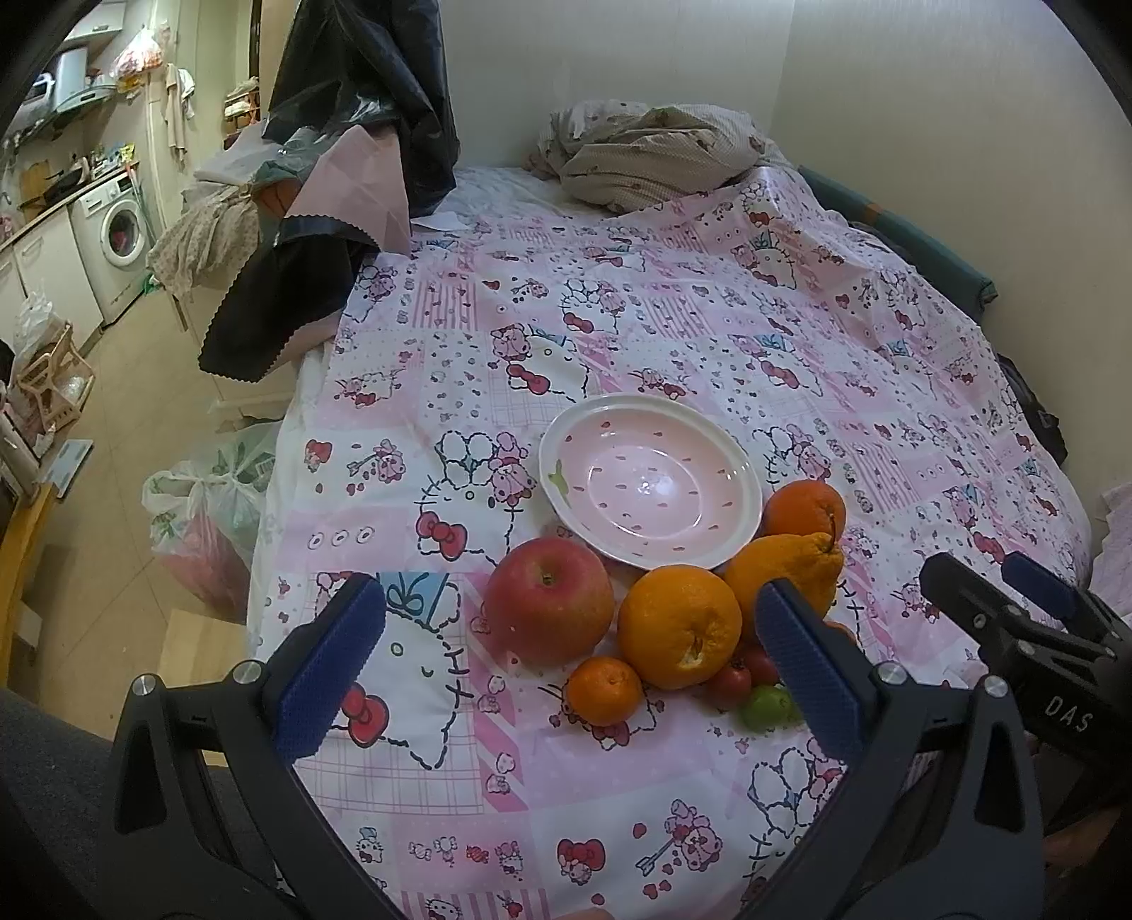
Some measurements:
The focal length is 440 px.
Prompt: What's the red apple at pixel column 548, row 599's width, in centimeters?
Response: 7.5 centimeters

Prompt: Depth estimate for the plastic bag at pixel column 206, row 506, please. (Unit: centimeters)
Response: 54.4 centimeters

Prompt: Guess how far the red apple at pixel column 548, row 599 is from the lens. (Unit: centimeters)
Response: 23.6 centimeters

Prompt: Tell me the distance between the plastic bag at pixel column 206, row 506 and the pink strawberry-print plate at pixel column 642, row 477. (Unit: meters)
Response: 0.699 meters

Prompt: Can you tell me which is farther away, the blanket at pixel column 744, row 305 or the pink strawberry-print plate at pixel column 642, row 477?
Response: the blanket

